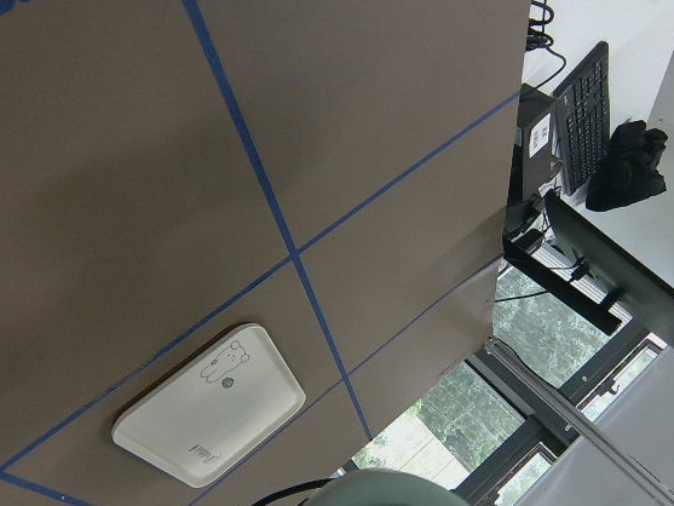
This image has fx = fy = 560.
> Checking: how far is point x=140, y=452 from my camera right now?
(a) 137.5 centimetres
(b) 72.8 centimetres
b
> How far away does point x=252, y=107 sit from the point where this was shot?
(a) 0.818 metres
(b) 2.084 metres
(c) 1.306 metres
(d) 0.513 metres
d
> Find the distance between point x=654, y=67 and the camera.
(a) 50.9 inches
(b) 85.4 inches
a
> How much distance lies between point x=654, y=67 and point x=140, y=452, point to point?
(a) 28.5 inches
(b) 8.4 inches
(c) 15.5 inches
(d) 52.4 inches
d
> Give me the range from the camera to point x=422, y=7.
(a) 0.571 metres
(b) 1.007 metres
a
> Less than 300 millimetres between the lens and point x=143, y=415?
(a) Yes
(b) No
b
